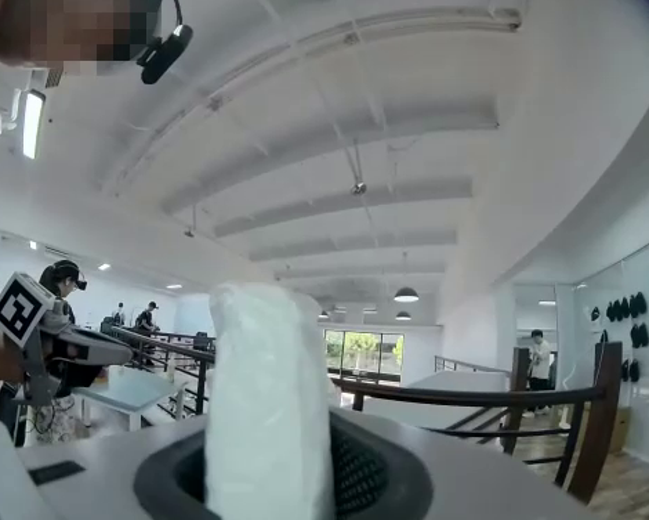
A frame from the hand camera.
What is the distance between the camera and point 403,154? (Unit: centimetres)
270.8
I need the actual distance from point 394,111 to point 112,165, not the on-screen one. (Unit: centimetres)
377.1
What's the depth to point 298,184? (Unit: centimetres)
338.1
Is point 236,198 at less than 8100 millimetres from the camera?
yes
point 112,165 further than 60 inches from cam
yes
